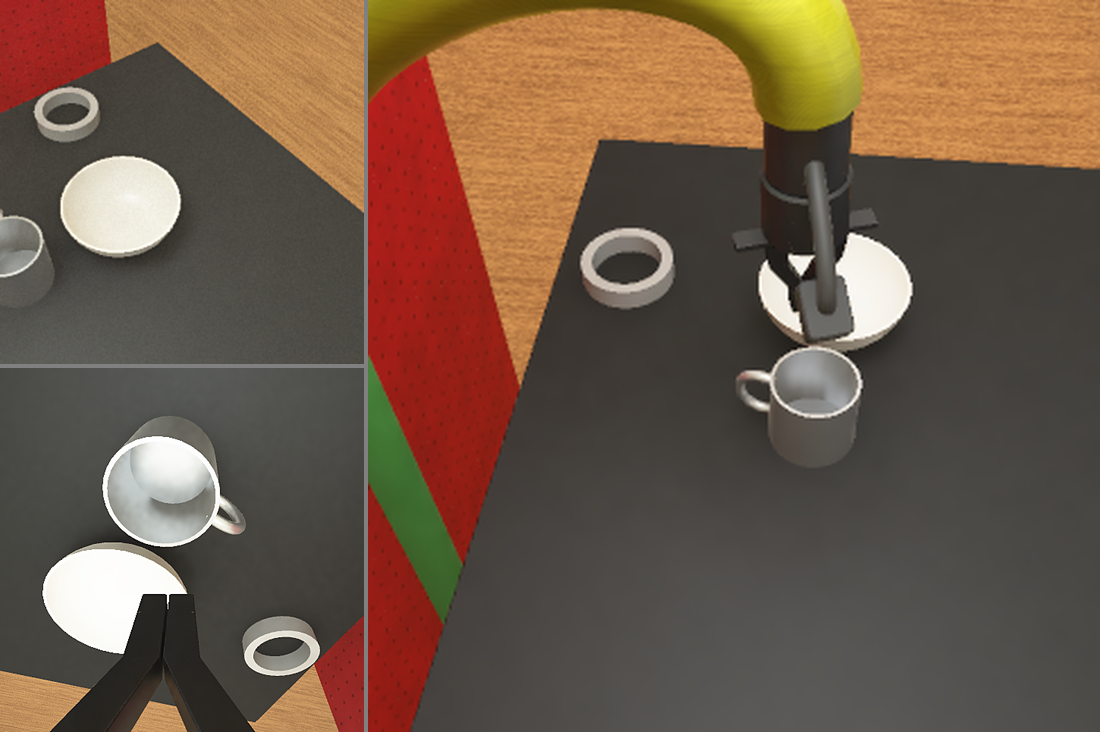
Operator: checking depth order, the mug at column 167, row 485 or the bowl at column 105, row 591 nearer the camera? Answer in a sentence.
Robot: Pretty sure it's the mug.
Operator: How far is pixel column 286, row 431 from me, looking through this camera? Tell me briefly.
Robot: Around 9.3 inches.
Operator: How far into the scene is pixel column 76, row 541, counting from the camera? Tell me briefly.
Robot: Somewhere near 12.5 inches.
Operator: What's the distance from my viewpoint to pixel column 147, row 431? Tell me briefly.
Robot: Approximately 7.5 inches.
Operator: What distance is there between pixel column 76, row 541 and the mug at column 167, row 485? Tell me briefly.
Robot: ~5.1 inches
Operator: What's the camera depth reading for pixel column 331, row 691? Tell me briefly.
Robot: Approximately 24.8 inches.
